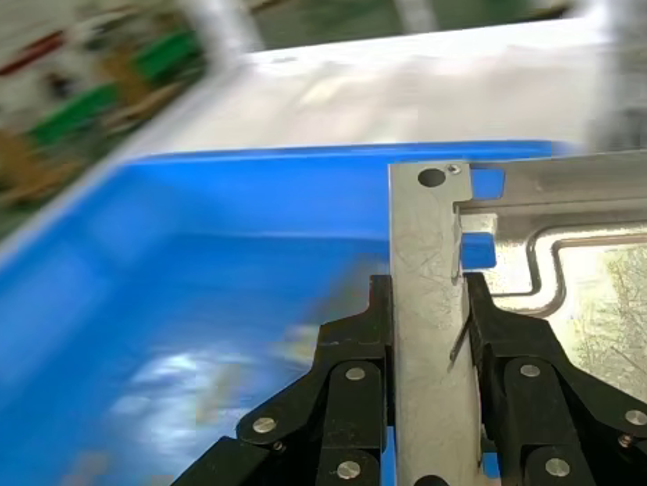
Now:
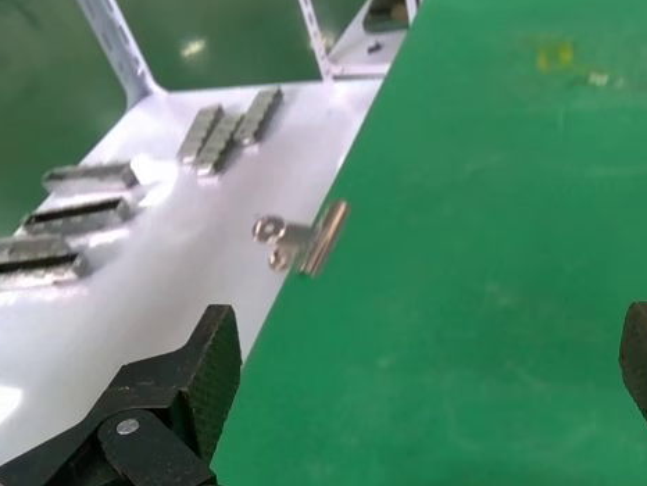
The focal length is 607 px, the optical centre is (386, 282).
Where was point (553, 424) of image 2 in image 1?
out of view
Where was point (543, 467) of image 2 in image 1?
out of view
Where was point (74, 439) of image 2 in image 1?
on the gripper
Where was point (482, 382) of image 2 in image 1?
out of view
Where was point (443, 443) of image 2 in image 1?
out of view
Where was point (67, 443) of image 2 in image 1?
on the gripper
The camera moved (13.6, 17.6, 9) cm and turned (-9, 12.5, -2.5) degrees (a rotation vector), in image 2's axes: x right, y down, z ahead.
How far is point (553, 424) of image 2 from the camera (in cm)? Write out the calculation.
Match in image 1: out of view, so can't triangulate
Estimated depth ≈ 31.7 cm
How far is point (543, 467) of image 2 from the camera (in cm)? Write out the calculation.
Match in image 1: out of view, so can't triangulate
Estimated depth ≈ 30.3 cm
